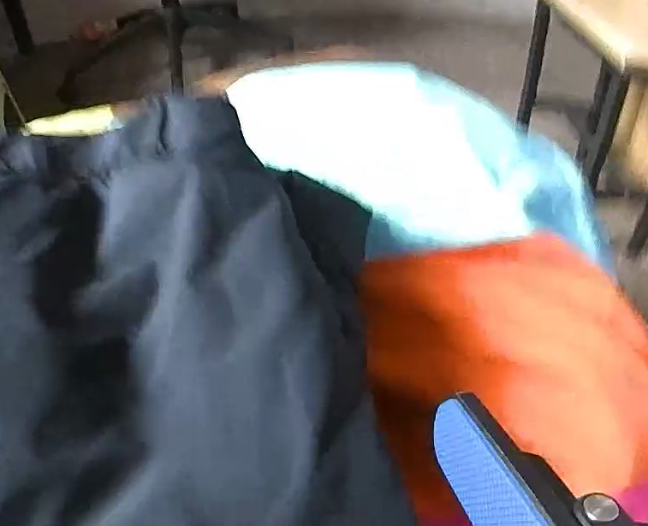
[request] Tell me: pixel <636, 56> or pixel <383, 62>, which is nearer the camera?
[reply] Pixel <636, 56>.
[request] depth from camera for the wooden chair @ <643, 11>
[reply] About 81.9 cm.
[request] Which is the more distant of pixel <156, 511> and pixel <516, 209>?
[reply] Pixel <516, 209>.
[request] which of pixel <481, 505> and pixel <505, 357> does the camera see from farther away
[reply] Pixel <505, 357>.
